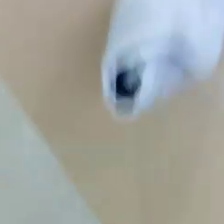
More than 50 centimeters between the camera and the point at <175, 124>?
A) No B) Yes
A
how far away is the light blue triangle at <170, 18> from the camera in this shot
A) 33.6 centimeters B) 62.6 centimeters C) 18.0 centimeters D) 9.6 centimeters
C
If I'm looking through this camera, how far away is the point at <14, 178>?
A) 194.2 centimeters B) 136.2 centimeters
B
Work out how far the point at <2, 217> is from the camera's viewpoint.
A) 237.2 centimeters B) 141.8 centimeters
B
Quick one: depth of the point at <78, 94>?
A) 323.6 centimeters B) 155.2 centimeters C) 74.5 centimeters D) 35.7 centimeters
D
